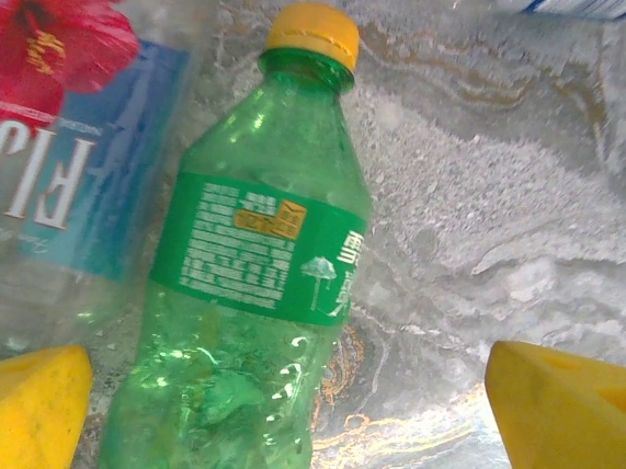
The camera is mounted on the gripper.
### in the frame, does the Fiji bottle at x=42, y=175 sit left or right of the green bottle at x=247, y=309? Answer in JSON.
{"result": "left"}

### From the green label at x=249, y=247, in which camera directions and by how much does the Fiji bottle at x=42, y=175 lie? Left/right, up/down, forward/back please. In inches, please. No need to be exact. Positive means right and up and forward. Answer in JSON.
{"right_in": -2, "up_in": 1, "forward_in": 0}

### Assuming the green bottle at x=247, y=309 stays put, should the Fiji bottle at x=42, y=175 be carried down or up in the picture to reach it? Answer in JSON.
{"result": "down"}

